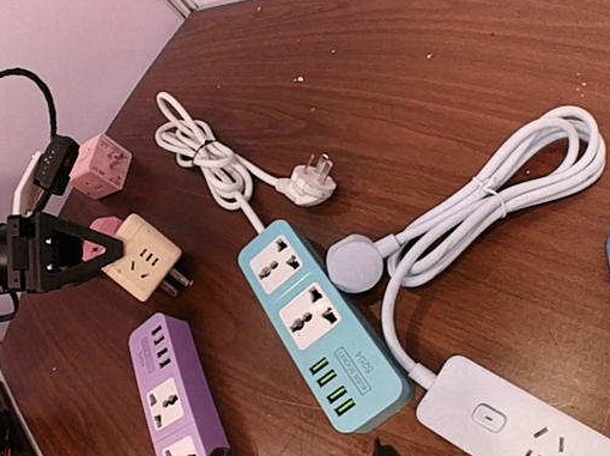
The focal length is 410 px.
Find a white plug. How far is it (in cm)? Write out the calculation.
Pixel: (355, 263)
Endpoints: (362, 235), (362, 291)
Span in the image = 291 - 235 = 56 px
True span ≈ 3.7 cm
Distance = focal length × true span / span in the image = 410 × 3.7 / 56 = 27.1 cm
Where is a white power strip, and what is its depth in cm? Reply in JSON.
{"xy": [543, 443], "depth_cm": 16.5}
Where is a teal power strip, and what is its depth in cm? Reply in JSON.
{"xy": [321, 324], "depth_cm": 25.3}
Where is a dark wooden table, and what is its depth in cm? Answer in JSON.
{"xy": [446, 61], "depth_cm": 32.3}
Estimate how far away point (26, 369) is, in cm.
47.3
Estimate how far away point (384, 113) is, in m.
0.334
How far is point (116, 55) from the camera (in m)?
0.628
